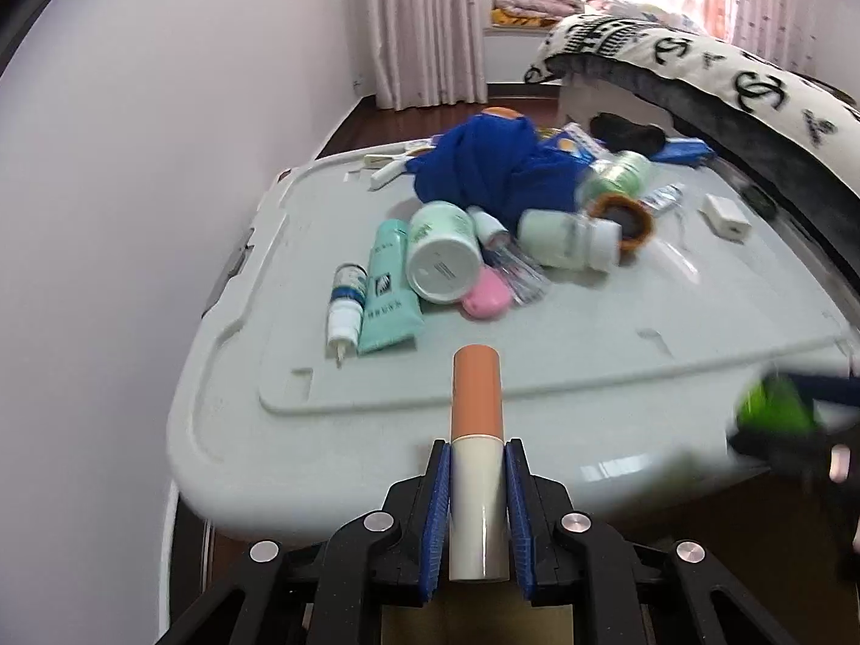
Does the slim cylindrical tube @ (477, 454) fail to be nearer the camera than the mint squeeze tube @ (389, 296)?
no

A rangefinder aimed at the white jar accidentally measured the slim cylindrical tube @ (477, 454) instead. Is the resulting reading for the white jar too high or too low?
too low

